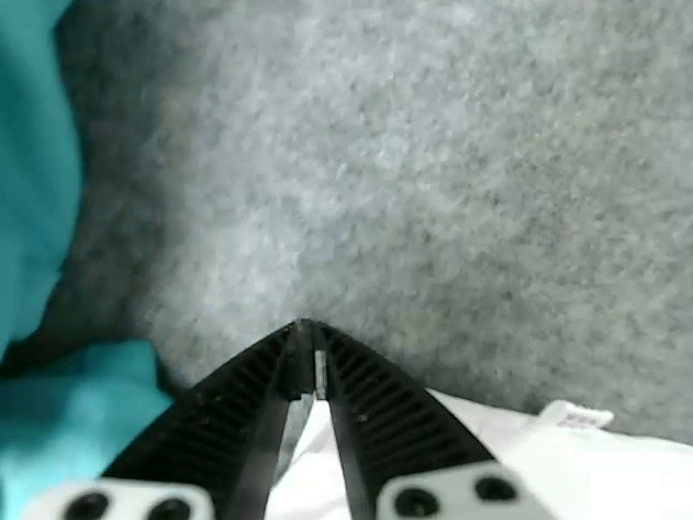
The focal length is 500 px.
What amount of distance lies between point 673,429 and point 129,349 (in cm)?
14.3

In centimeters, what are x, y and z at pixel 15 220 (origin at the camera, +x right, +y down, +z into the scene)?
(-6.1, -0.7, 9.1)

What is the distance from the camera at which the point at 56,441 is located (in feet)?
0.322

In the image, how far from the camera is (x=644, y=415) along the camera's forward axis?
0.135 metres

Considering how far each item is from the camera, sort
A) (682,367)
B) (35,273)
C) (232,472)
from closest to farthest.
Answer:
(232,472) < (35,273) < (682,367)

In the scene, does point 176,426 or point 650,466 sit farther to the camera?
point 650,466

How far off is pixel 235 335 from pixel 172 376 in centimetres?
2.0

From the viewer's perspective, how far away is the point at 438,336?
0.125 meters

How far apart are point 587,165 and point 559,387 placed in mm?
57

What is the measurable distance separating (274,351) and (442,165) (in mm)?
57

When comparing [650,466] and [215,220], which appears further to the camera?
[650,466]

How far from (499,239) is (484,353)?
0.099 ft

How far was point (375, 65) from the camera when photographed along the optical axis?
104 millimetres

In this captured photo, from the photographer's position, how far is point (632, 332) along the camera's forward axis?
12.7cm

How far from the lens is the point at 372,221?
0.115 m

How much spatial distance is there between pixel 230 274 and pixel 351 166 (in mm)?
38

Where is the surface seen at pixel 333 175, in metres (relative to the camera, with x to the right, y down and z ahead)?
(-0.003, -0.019, 0.111)

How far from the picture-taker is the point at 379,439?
9.0 cm

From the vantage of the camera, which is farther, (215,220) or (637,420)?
(637,420)

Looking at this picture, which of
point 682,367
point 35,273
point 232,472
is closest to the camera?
point 232,472

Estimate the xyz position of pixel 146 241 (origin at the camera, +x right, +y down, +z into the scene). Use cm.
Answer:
(-4.6, -0.4, 11.3)

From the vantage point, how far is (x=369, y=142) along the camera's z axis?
109mm

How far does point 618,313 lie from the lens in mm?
125
